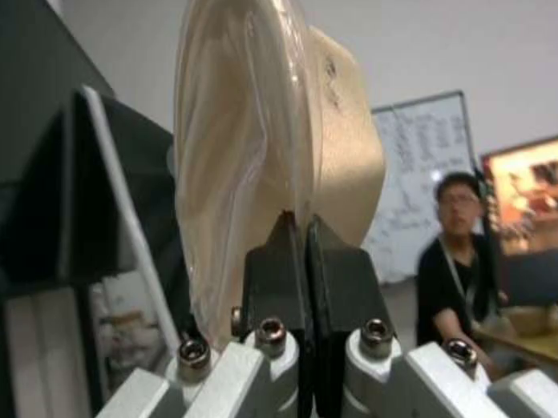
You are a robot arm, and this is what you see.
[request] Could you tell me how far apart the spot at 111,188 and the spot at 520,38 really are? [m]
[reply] Best guess: 2.605 m.
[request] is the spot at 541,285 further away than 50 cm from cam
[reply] Yes
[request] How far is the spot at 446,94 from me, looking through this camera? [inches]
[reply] Estimated at 100.8 in.
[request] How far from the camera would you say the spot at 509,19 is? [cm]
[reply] It's roughly 256.9 cm from the lens.
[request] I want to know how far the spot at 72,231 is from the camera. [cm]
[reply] That's 98.2 cm.
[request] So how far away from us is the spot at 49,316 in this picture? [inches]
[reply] I'd estimate 42.0 in.
